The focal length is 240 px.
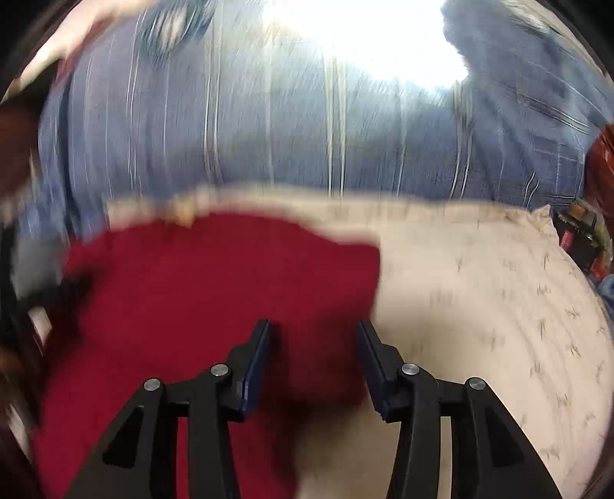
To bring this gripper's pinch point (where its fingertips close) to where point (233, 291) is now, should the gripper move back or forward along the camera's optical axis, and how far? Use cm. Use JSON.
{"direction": "forward", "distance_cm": 4.3}

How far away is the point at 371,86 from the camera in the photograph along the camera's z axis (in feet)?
0.630

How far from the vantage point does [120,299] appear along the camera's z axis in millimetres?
171

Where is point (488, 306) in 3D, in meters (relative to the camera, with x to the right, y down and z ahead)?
(0.144, 0.036, 0.148)

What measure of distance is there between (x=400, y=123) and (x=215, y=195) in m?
0.229

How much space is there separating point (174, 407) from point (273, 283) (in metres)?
0.120

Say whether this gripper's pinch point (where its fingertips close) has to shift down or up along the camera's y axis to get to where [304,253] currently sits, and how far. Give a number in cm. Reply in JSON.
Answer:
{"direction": "up", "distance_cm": 4.3}

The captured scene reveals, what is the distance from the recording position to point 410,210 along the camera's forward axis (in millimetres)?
244

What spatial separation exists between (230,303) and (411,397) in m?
0.135

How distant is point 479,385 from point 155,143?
1.233ft

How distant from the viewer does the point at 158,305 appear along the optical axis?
0.541 ft

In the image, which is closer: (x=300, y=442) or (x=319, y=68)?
(x=300, y=442)

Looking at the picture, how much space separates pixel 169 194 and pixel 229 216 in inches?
4.35

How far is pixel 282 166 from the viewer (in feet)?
0.828

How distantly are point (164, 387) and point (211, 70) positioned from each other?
0.993 feet

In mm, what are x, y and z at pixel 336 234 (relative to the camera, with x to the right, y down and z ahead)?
(26, -26, 225)

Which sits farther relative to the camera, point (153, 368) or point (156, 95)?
point (156, 95)

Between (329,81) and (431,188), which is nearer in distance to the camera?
(329,81)

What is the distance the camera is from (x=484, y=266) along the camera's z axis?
17.7cm

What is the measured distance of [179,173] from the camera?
0.822 feet

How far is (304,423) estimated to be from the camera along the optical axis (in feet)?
0.342

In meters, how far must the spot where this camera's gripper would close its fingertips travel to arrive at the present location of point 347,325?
0.029

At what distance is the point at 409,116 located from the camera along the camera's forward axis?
202mm

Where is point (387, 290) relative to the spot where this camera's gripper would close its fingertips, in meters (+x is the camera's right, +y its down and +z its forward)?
(0.057, -0.014, 0.042)

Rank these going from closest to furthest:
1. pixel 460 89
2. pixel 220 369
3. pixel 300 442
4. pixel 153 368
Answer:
1. pixel 220 369
2. pixel 300 442
3. pixel 153 368
4. pixel 460 89

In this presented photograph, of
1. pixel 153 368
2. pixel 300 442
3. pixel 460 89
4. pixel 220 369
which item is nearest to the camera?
pixel 220 369

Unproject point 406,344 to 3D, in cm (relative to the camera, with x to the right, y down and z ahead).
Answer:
(6.4, 5.4, 14.0)
